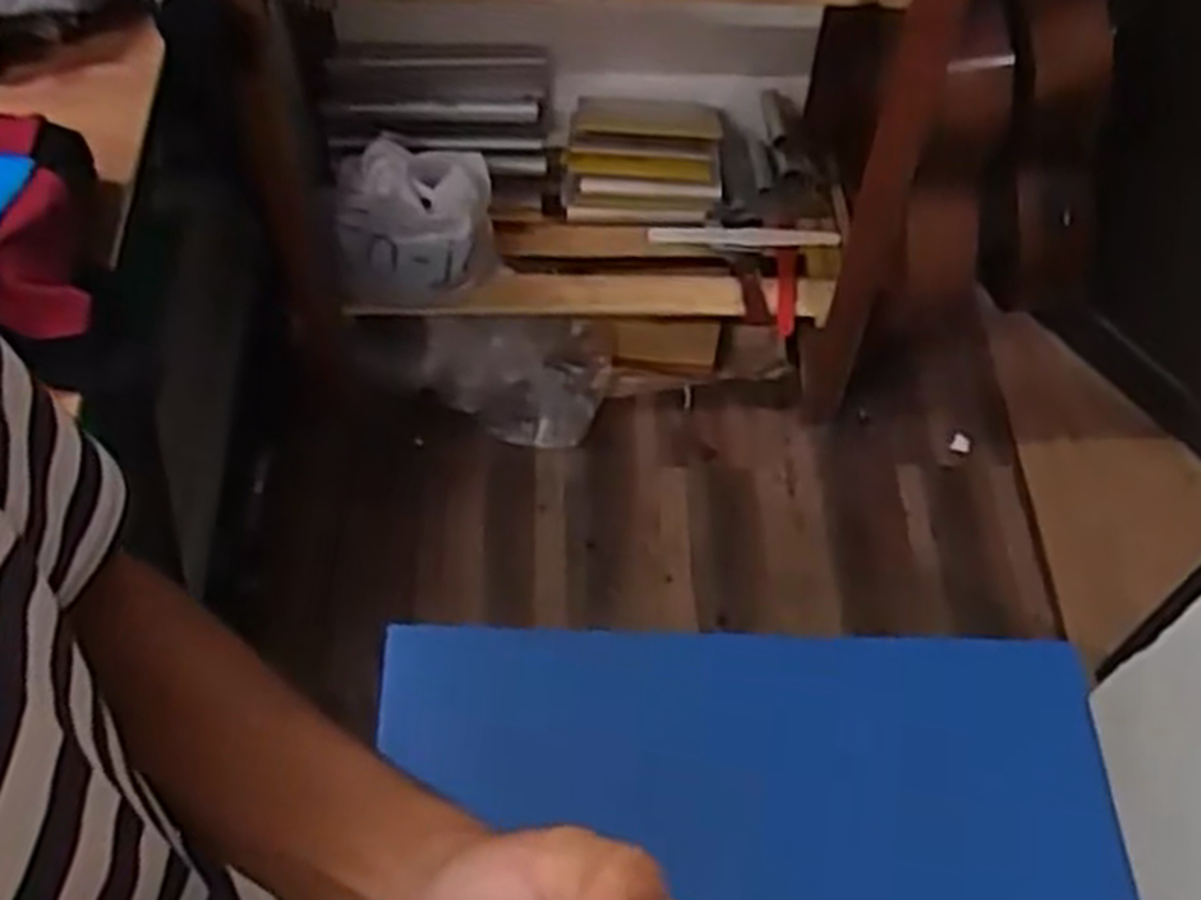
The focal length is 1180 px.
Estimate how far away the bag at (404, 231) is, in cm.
159.2
